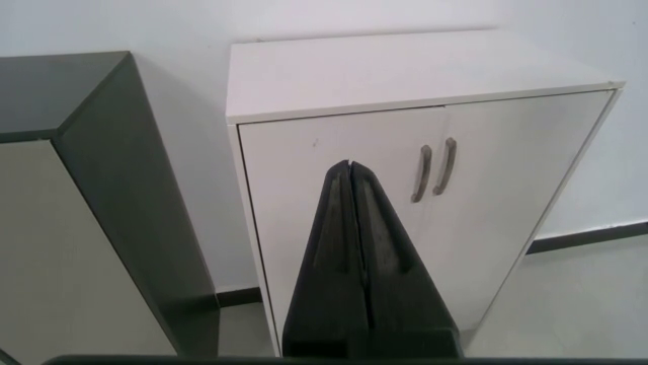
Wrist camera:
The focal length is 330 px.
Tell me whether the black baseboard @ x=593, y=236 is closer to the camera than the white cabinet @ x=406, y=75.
No
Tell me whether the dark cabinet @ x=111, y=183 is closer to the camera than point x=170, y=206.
Yes
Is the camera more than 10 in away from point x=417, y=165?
Yes
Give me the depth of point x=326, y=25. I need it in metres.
That's 0.567 m.
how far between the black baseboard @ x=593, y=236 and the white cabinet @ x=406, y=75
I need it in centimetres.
About 118.2 cm.
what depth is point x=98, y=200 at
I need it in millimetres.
Roughly 399 mm.
